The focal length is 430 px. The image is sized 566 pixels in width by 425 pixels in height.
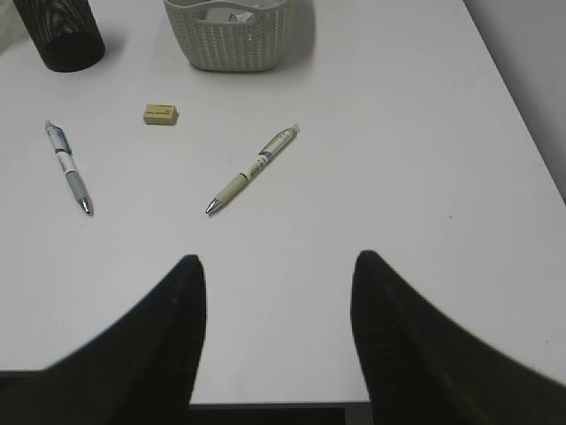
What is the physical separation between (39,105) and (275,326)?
379 mm

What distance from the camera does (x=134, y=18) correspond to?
24.09 inches

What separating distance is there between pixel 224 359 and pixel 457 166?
293 millimetres

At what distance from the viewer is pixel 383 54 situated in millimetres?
560

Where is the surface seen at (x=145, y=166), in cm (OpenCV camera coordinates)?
(-14.2, -3.0, 44.5)

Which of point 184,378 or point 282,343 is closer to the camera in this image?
point 184,378

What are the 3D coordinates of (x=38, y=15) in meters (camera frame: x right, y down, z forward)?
(-0.277, -0.204, 0.493)

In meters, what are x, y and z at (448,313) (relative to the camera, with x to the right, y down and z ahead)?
(0.131, 0.094, 0.349)

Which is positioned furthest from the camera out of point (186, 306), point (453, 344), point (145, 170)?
point (145, 170)

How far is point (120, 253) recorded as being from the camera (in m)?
0.382

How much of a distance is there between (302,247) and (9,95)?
0.398 metres

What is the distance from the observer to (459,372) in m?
0.068

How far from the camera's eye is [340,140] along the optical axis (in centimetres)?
46.7

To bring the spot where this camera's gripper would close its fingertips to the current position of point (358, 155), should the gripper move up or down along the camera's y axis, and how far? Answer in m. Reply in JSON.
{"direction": "up", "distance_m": 0.069}

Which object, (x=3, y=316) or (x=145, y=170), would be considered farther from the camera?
(x=145, y=170)

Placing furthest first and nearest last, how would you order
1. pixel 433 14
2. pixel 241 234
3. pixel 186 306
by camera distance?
pixel 433 14 → pixel 241 234 → pixel 186 306

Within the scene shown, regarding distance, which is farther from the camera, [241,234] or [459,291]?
[241,234]

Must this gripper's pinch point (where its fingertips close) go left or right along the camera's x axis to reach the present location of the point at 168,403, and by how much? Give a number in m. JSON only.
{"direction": "left", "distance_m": 0.022}

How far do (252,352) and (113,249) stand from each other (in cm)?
15.6

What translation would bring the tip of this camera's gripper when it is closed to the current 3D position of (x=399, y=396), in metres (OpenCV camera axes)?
(0.023, 0.013, -0.037)

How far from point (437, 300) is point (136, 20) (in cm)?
53.1

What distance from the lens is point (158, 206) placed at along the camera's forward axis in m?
0.414

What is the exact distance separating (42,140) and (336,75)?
0.341m

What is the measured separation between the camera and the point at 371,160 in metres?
0.449

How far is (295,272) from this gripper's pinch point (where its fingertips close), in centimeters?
25.3

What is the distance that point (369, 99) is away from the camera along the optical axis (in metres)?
0.508

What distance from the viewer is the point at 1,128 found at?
1.571 feet
